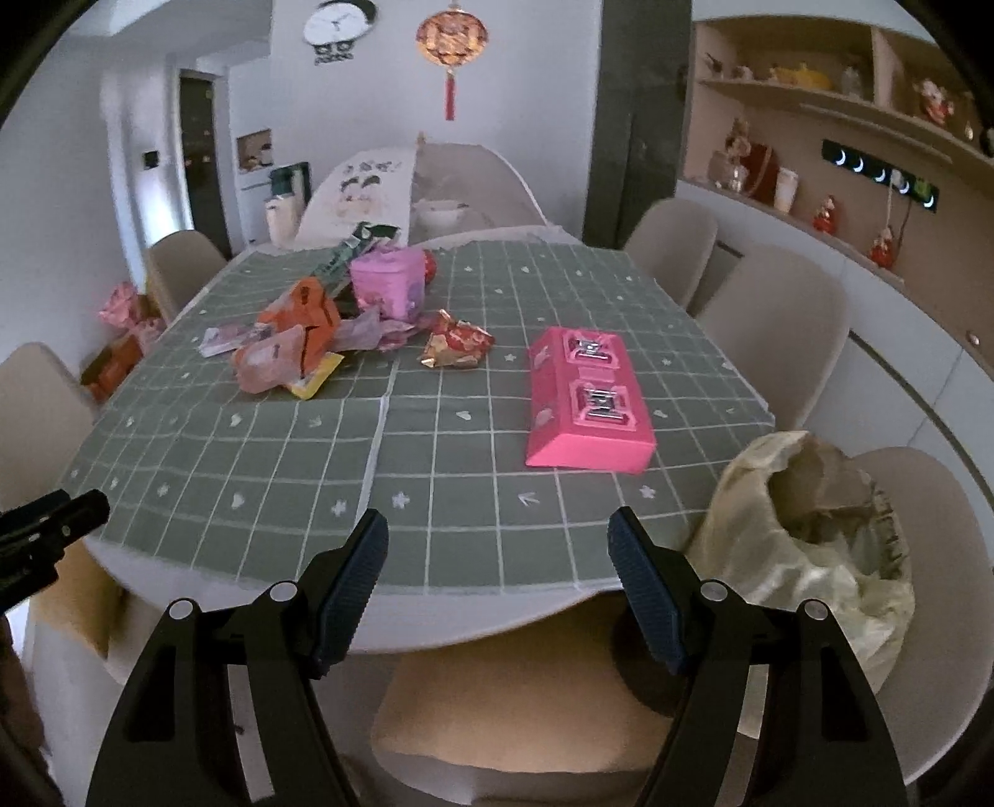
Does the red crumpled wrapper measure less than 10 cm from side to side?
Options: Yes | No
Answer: Yes
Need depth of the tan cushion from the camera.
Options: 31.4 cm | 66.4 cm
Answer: 31.4 cm
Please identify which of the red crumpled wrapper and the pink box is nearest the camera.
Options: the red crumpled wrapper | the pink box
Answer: the pink box
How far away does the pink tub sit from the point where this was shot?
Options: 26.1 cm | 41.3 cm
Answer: 41.3 cm
